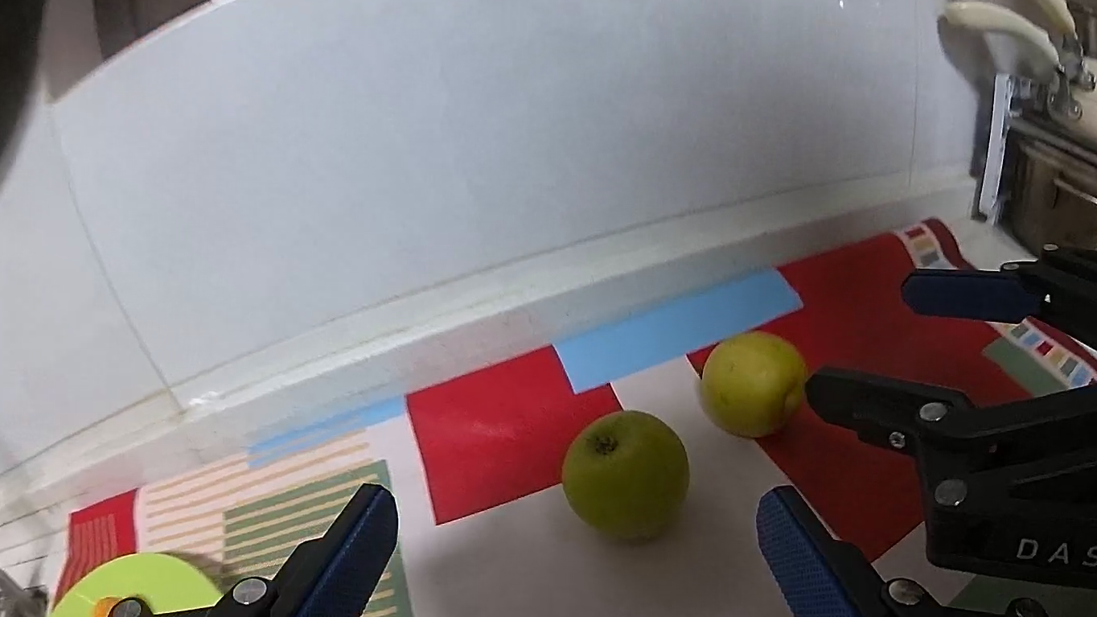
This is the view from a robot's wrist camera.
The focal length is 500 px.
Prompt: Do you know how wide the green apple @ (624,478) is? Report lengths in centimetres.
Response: 4.8

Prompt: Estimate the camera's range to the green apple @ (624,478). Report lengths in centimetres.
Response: 17.1

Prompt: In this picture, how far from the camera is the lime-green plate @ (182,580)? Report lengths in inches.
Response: 6.4

